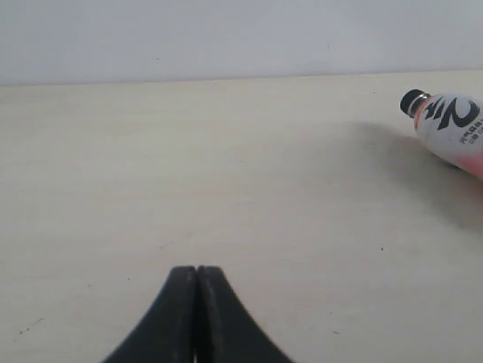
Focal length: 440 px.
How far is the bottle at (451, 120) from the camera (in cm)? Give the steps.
Physical size ≈ 6.2 cm
Edges: (435, 153), (464, 96)
Size in pixels = √((464 - 435)² + (153 - 96)²) = 64 px
Distance from the camera = focal length × physical size / size in pixels = 440 × 6.2 / 64 = 42.6 cm
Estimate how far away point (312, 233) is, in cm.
38.6
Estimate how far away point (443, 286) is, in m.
0.337
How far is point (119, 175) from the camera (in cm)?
46.4
